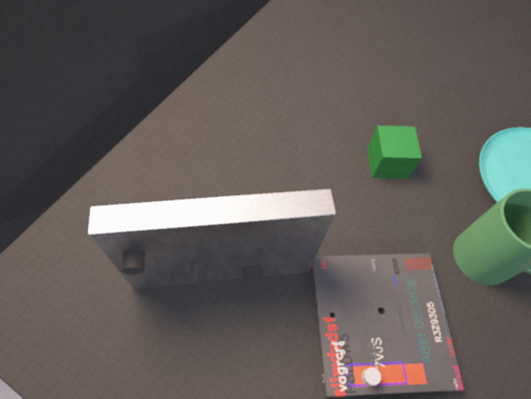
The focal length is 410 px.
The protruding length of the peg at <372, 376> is 1.2 cm.
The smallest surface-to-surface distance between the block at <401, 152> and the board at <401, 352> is 10.8 cm.
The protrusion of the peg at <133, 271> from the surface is 1.7 cm.
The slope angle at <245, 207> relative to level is 0°.
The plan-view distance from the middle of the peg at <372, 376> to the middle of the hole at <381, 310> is 6.8 cm.
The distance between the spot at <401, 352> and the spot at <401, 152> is 22.6 cm.
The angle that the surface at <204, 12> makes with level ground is 90°.
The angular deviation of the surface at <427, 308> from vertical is 90°.
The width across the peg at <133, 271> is 1.9 cm.
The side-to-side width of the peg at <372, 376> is 1.5 cm.
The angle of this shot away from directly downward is 29°.
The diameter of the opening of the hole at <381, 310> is 0.8 cm.
